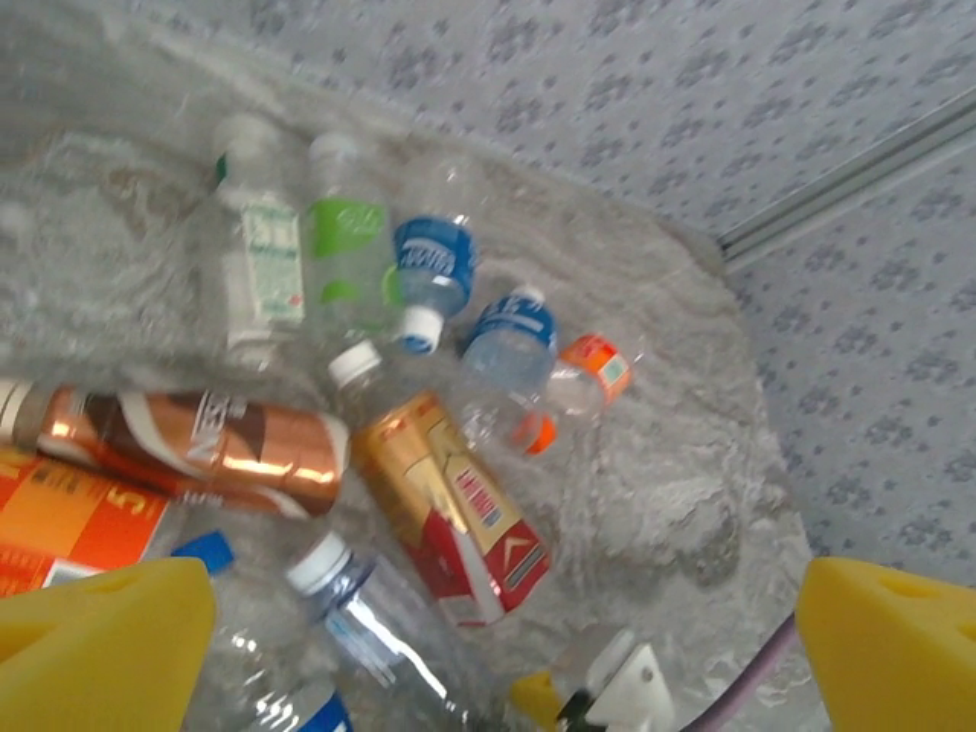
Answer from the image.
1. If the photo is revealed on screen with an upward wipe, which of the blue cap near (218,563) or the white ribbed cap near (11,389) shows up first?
the blue cap
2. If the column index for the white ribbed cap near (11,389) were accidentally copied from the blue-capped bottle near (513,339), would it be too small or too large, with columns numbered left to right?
too large
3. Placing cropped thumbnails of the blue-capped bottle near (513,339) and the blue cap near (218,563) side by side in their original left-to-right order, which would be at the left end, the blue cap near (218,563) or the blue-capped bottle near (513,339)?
the blue cap
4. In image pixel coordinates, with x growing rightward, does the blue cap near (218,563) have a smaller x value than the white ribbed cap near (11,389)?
no
